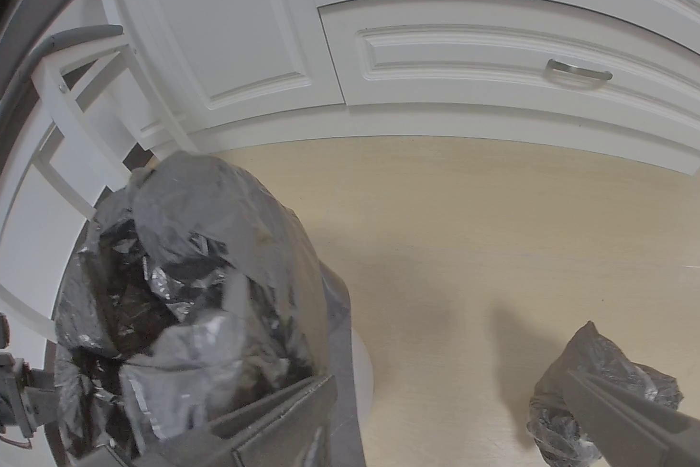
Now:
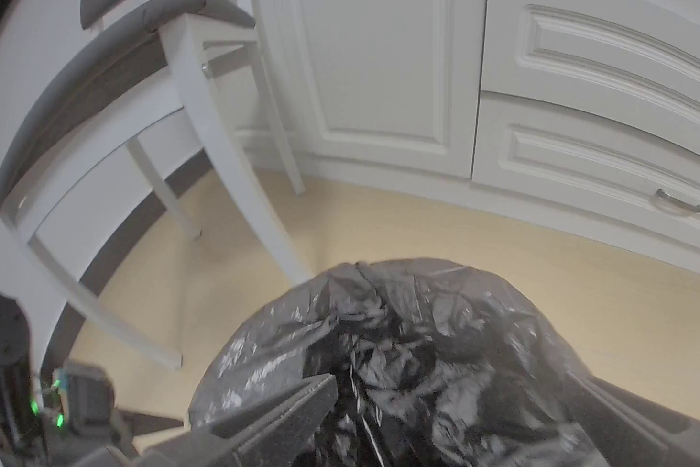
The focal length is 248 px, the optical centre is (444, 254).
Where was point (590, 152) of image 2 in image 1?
[453, 35]
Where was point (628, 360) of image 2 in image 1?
[547, 257]
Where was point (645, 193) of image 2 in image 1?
[534, 68]
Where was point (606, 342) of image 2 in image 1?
[515, 241]
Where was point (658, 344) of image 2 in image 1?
[587, 236]
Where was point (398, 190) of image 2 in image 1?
[288, 138]
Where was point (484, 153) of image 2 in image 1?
[345, 71]
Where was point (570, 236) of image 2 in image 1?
[470, 140]
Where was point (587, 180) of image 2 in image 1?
[462, 69]
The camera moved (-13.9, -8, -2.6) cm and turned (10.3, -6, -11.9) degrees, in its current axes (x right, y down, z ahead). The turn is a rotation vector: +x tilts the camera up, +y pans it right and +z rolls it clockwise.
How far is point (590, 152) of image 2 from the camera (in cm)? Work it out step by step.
Same point in image 1: (453, 35)
Lens distortion: too large to triangulate
Depth ≈ 36.2 cm
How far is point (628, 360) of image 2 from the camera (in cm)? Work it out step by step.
Same point in image 1: (547, 257)
Lens distortion: too large to triangulate
Depth ≈ 33.8 cm
